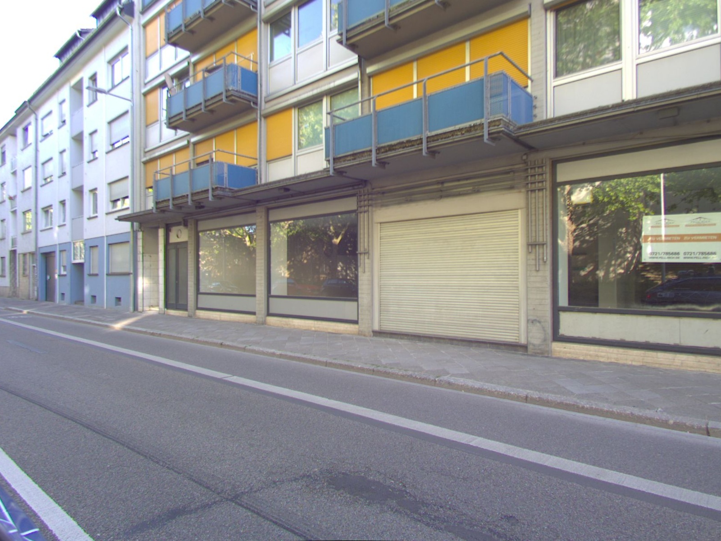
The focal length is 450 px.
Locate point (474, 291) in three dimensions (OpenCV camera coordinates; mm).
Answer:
(2244, 412, 8886)

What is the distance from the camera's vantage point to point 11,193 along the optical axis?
3354cm

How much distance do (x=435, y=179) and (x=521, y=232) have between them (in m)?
2.14

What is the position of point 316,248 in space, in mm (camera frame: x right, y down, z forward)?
(-1985, -972, 20154)

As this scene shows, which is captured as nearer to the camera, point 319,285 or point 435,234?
point 435,234

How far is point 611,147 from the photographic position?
7.37 meters

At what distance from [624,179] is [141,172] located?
1740 cm

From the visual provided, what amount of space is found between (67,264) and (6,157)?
17.0 m

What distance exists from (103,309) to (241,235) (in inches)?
359

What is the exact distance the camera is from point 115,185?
20.3 metres

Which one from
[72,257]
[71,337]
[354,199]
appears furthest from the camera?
[72,257]

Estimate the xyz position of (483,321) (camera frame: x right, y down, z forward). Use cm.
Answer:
(238, 95, 876)

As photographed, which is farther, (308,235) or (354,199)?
(308,235)

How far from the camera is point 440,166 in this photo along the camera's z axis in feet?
30.4

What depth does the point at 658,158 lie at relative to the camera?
694cm

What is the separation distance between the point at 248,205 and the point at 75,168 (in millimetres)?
16737

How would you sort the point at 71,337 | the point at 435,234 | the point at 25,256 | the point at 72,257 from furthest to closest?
the point at 25,256
the point at 72,257
the point at 71,337
the point at 435,234

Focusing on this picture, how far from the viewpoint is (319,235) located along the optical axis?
66.6ft

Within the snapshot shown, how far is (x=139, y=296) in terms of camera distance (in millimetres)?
18370

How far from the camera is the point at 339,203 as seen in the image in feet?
36.7

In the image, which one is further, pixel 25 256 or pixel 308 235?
pixel 25 256

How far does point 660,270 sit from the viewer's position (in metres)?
18.0

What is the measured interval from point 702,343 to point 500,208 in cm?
371
